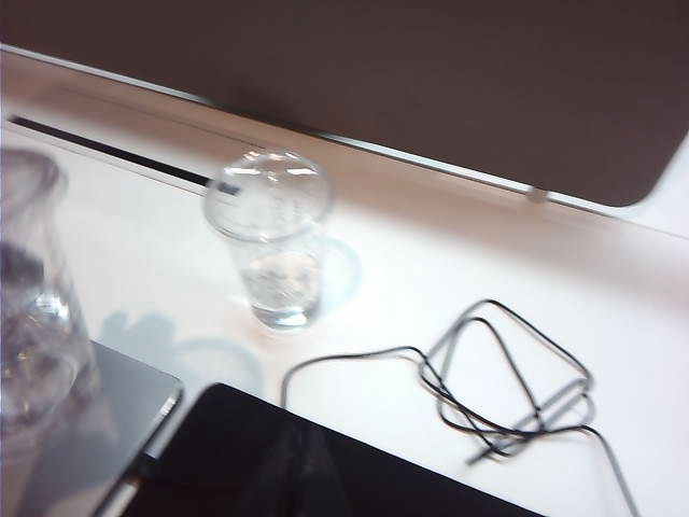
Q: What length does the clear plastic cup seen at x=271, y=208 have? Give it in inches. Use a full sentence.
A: The length of the clear plastic cup seen at x=271, y=208 is about 5.7 in.
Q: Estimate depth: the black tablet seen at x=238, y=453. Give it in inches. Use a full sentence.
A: The distance between the lens and the black tablet seen at x=238, y=453 is 14.8 in.
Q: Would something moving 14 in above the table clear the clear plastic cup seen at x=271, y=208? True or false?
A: true
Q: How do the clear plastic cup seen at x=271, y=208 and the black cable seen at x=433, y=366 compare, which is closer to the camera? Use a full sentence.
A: The nearer to the camera, of the clear plastic cup seen at x=271, y=208 and the black cable seen at x=433, y=366, is the clear plastic cup.
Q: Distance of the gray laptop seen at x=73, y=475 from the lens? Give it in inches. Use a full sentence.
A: Measured from the camera, the gray laptop seen at x=73, y=475 is 13.8 in away.
